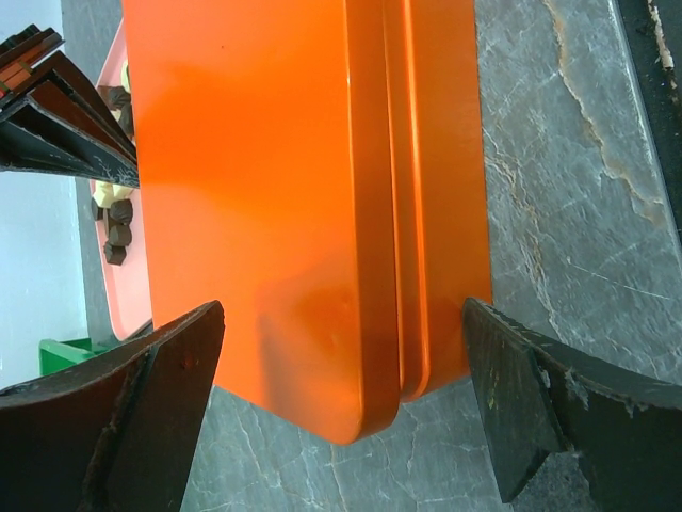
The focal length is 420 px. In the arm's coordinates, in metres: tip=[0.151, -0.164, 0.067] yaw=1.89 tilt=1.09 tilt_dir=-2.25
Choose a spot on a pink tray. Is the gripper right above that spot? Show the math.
Pink tray: at (126, 282)
Where the gripper would land: (342, 310)
Error right in the image: about -0.410 m
Error up in the image: about -0.019 m (measured parallel to the ground, though from here the point appears above the landing spot)
Image right, in the arm's axes = (cos(yaw), sin(yaw)) = (cos(1.89), sin(1.89)) = (-0.314, 0.949)
Image up, in the arm's axes = (-sin(yaw), cos(yaw)) = (-0.949, -0.314)
Move = error right * image right + error up * image up = -0.410 * (-0.314, 0.949) + (-0.019) * (-0.949, -0.314) = (0.147, -0.383) m
Target = tip + move = (0.151, -0.164) + (0.147, -0.383) = (0.298, -0.547) m
Distance to move = sqrt(0.147^2 + (-0.383)^2) = 0.410 m
Lined up (within 0.02 m)? 0.410 >= 0.02, so no
